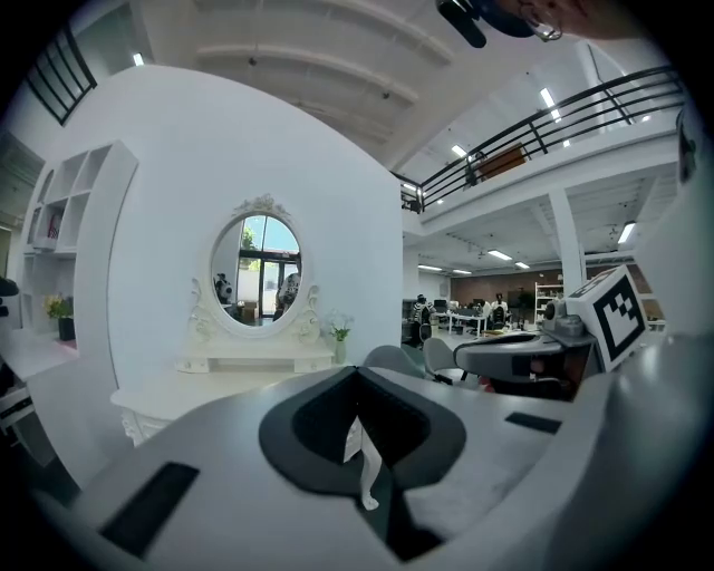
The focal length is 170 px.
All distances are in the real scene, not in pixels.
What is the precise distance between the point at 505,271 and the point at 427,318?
3.517 metres

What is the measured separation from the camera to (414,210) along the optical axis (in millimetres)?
3550

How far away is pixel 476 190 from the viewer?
2163mm

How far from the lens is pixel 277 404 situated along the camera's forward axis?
6.0 cm

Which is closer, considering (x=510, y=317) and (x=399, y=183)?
(x=399, y=183)

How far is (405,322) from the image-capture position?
405.4cm

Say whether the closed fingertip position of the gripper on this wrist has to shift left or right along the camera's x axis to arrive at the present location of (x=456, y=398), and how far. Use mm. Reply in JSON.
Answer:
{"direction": "right", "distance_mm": 37}

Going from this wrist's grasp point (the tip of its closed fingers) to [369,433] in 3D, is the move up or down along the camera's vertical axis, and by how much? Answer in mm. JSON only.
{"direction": "down", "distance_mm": 41}

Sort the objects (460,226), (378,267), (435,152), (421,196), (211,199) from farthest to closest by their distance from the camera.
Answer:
(435,152), (421,196), (460,226), (378,267), (211,199)

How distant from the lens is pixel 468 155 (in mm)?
2315

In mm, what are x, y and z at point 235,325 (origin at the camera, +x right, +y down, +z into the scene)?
(-575, 189, 693)

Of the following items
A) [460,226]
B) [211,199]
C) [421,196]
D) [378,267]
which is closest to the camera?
[211,199]

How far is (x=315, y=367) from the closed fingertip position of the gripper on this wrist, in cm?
73.2

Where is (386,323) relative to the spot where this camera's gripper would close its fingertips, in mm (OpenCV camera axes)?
(188, 202, 981)

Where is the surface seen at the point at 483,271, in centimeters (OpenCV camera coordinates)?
(437.4, -48.3, 502.4)

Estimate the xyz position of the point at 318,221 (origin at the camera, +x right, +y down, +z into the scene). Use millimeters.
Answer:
(-213, -357, 891)

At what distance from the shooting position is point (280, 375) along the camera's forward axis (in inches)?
26.09

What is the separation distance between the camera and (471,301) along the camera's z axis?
16.293 ft

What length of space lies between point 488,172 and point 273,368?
3.899 m

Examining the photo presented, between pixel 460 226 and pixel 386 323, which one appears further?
pixel 460 226

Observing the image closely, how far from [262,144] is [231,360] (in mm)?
1199

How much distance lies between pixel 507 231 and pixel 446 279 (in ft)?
7.911

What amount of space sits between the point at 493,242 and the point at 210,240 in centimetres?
532.0

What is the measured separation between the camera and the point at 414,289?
14.493ft

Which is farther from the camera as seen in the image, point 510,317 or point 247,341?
point 510,317

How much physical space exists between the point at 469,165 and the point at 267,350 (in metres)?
3.840

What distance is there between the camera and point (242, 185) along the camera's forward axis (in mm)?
703
